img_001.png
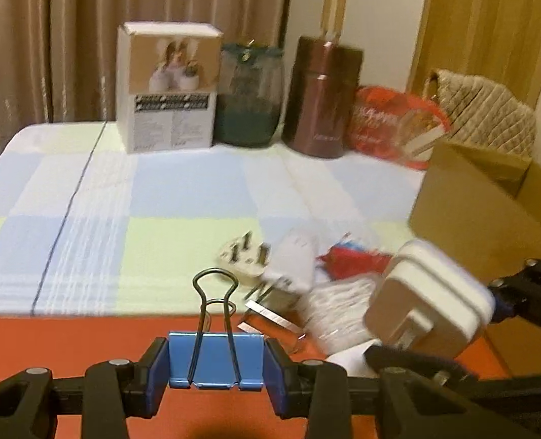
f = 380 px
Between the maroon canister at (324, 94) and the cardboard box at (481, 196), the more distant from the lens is the maroon canister.
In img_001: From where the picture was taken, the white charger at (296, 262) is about 0.311 metres away.
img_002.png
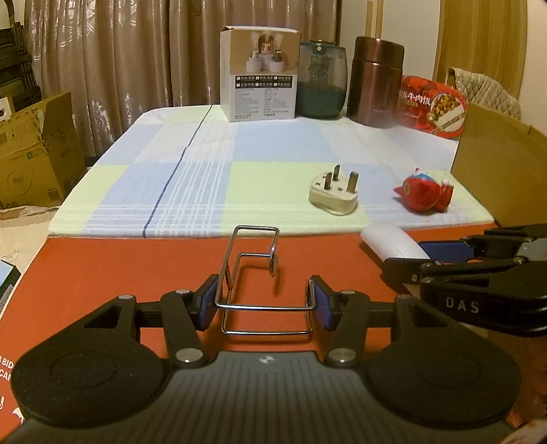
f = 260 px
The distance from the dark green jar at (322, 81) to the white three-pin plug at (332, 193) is 0.318 metres.
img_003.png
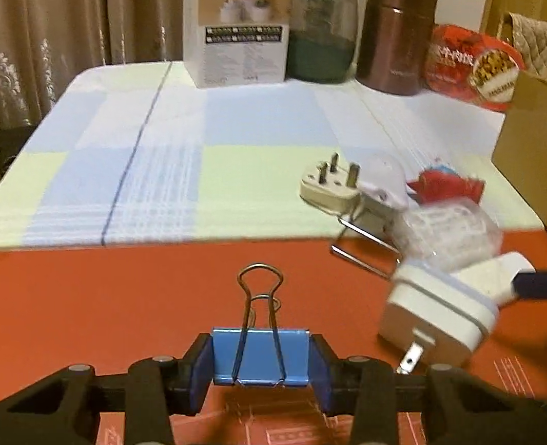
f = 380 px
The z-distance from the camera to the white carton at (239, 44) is 0.490 metres.
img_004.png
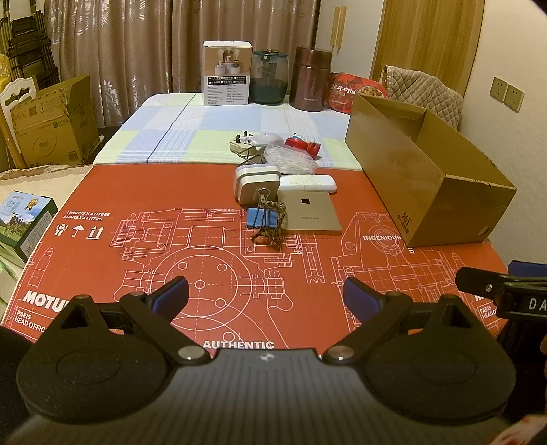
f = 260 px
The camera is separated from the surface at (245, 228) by 0.343 metres.
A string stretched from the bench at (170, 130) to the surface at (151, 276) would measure 0.399 metres.
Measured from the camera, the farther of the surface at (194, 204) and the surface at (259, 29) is the surface at (259, 29).
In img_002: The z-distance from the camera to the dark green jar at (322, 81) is 0.454 metres.
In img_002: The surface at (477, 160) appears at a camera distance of 0.293 metres.
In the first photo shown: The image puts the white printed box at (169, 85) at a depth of 0.495 metres.
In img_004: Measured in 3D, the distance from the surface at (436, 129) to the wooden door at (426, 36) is 0.513 metres.
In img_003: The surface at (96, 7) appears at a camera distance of 1.120 metres.
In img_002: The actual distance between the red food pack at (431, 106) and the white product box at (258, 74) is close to 0.409 metres.
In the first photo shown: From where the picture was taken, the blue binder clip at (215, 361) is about 0.136 metres away.
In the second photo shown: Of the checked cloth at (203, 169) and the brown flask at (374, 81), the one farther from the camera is the brown flask.
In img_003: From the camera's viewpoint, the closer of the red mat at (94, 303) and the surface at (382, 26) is the red mat at (94, 303).
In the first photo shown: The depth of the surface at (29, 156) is 0.477 metres.
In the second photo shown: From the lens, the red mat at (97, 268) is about 0.185 metres away.
